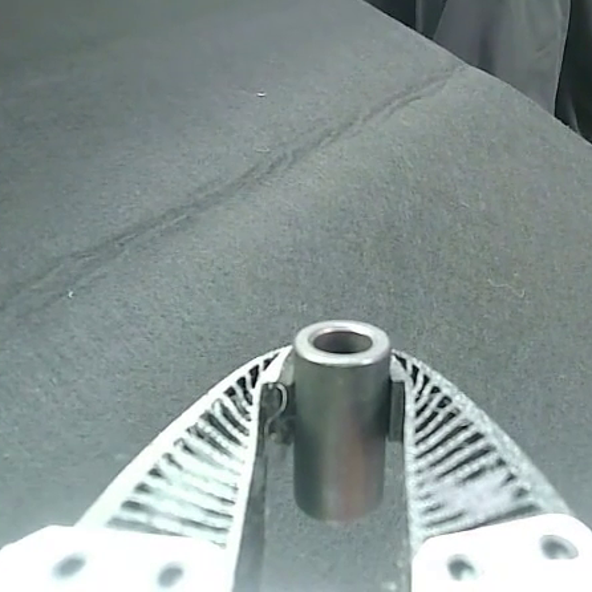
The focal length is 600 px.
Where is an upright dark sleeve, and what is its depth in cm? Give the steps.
Position in the image: (339, 420)
Edges: (334, 519), (342, 320)
Size in the image = sqrt((342 - 334)**2 + (519 - 320)**2) = 199 px
Real size ~ 4.2 cm
Depth = focal length * real size / size in the image = 600 * 4.2 / 199 = 12.7 cm
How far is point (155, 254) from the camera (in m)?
0.27
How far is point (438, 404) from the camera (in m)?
0.11
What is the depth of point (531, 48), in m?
0.64
